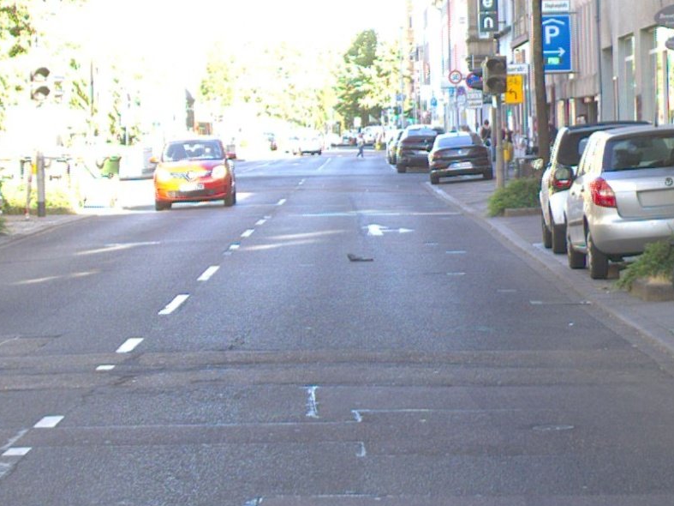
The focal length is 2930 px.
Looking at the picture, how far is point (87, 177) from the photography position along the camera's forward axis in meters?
61.7

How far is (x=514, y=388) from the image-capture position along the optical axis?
16618 millimetres

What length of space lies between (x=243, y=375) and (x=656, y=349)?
10.4ft

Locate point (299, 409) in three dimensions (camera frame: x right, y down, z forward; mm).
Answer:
(-196, 819, 15520)

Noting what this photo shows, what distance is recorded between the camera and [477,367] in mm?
18106

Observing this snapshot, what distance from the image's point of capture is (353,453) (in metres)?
13.5

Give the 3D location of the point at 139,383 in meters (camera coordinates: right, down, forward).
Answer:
(-1.16, 0.76, 17.37)

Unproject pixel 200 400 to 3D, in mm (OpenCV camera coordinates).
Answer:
(-744, 806, 16153)

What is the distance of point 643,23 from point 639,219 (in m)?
39.2

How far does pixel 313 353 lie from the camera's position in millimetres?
19486

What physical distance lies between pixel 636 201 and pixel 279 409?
13.9 metres

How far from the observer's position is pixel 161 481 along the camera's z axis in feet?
41.1

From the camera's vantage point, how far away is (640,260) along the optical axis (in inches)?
1212

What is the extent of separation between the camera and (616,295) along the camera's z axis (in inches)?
1032

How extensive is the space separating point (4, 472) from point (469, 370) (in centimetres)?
537

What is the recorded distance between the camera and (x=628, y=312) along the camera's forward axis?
77.4ft
